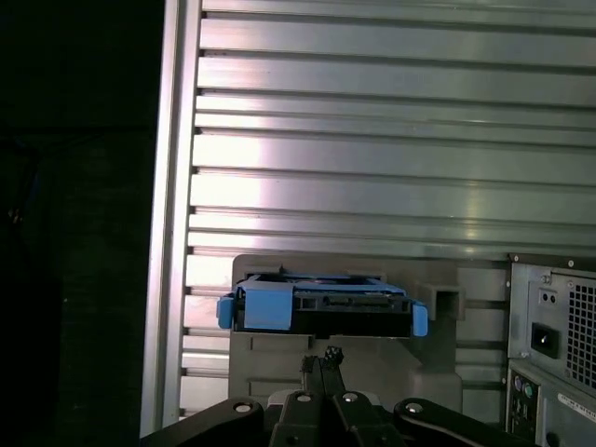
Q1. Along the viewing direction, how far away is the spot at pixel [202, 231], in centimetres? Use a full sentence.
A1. The spot at pixel [202, 231] has a depth from the camera of 36.6 cm.

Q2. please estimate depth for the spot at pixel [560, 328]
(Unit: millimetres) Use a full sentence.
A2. From where the picture was taken, the spot at pixel [560, 328] is about 303 mm away.

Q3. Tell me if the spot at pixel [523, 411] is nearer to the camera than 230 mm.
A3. no

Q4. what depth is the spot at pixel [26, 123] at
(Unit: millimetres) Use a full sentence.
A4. In this image, the depth of the spot at pixel [26, 123] is roughly 1198 mm.

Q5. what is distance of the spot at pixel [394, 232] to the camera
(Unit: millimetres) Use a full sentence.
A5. Along the camera's viewing axis, the spot at pixel [394, 232] is 363 mm out.

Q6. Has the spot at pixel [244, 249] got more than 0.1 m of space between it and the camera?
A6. yes

